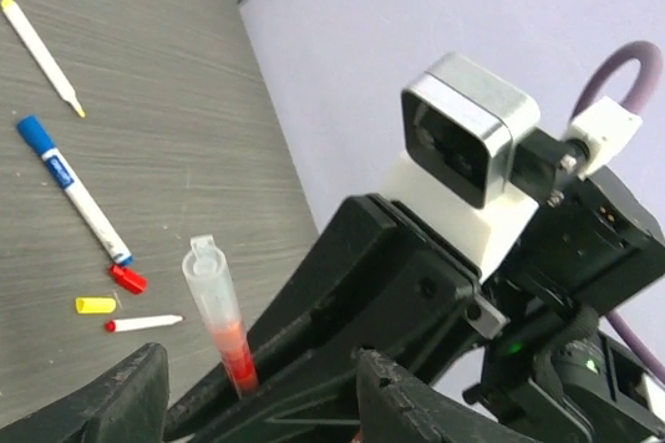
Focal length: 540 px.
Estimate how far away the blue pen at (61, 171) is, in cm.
43.1
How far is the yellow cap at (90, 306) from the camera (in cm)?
41.9
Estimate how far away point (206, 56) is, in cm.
68.8
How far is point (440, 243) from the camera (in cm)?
21.1
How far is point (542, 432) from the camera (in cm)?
26.4
